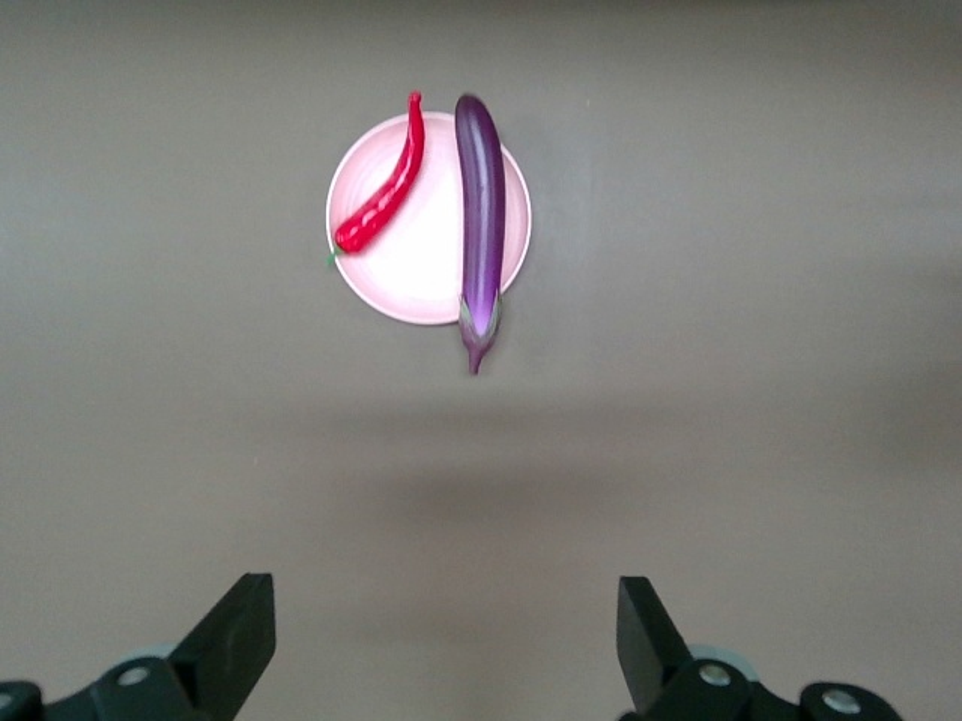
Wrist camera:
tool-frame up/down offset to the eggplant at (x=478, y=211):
up 17.0 centimetres
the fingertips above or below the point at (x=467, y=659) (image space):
above
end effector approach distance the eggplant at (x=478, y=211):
37.5 centimetres
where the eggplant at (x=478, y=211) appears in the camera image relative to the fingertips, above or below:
above
